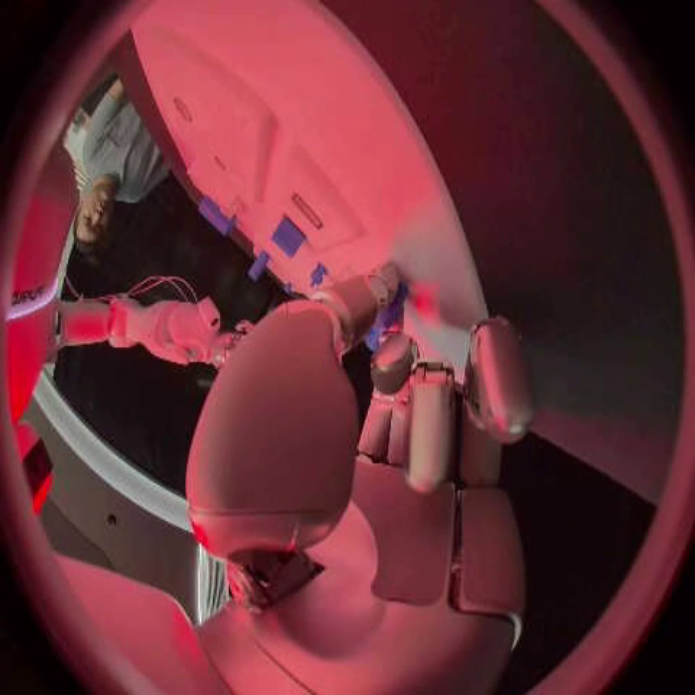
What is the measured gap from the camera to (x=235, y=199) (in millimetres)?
175

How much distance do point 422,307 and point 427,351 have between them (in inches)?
2.59

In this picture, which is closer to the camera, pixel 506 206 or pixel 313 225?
pixel 506 206

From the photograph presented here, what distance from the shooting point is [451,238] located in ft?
0.230

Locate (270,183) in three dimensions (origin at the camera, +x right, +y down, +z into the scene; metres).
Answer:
(-0.058, -0.098, 0.117)

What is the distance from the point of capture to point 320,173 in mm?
82

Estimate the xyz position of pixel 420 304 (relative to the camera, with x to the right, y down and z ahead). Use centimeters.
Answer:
(4.9, -2.6, 13.0)

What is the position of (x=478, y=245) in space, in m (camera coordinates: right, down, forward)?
(0.053, -0.035, 0.065)

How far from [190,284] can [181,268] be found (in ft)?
0.209

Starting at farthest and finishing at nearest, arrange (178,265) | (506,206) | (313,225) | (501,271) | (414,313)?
1. (178,265)
2. (414,313)
3. (313,225)
4. (501,271)
5. (506,206)

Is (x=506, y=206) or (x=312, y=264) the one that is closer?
(x=506, y=206)

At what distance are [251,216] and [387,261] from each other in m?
0.198

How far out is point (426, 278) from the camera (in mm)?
104

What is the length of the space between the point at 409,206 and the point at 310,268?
162 millimetres

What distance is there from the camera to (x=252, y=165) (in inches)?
3.84

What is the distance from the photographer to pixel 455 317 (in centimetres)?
11.3

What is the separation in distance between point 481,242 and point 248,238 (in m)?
0.401

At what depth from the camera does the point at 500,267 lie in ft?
0.213

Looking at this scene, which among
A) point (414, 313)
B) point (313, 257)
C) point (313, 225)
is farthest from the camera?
point (313, 257)

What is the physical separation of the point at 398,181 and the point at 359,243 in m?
0.055

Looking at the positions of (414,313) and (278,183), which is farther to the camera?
(414,313)

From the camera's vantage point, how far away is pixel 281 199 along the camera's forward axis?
11.7 centimetres

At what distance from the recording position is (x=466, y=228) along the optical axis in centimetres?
6.3
